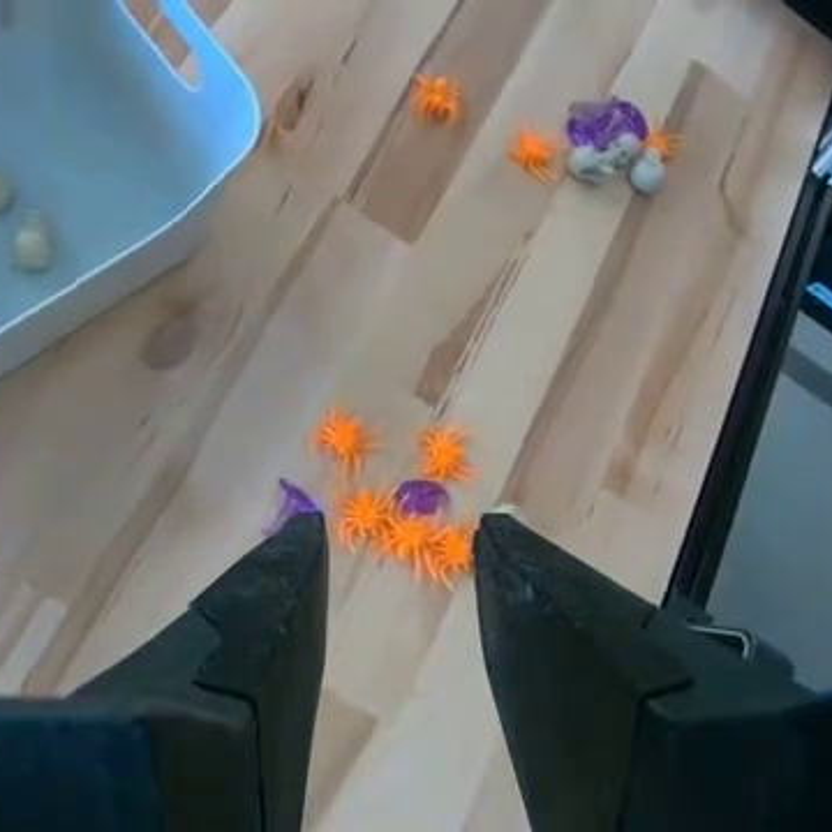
Along where the gripper points, the separation between its tips and the small orange Halloween decoration at <444, 442> is 21.2cm.
The straight-line distance between the gripper tips and the orange spider at <440, 95> is 32.2cm.
Horizontally, the small orange Halloween decoration at <444, 442> is offset from the gripper to the right.
